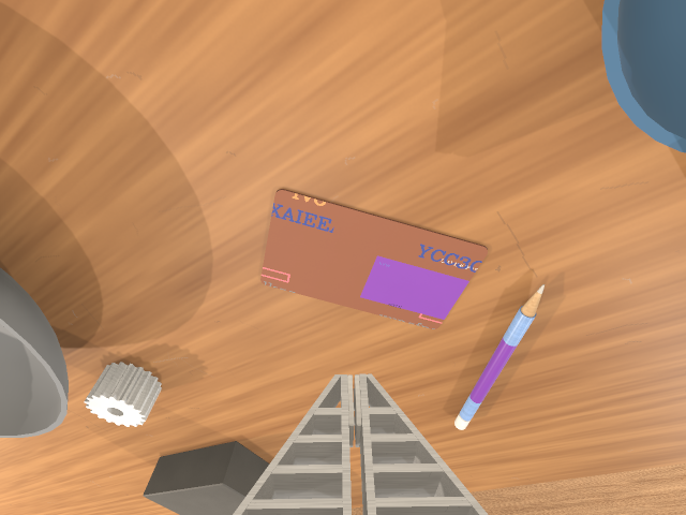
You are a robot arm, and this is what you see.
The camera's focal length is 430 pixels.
[request] Depth-wise, which is further back, the point at (359, 258) or the gear located at (123, 395)?
[reply] the gear located at (123, 395)
[request] How far into the scene is the box located at (205, 480), counting from the camera?
[reply] around 11.8in
[request] Check: the pen located at (500, 358) nearer than 6in to camera? Return a boolean.
[reply] false
[request] How far off is the point at (513, 77) from whoever took this picture?
[reply] around 4.9in
[request] What's the camera's distance to the card located at (366, 260)?
[reply] around 7.0in
[request] Would the point at (433, 8) be more than 2in from the camera in this shot? Return a boolean.
[reply] true
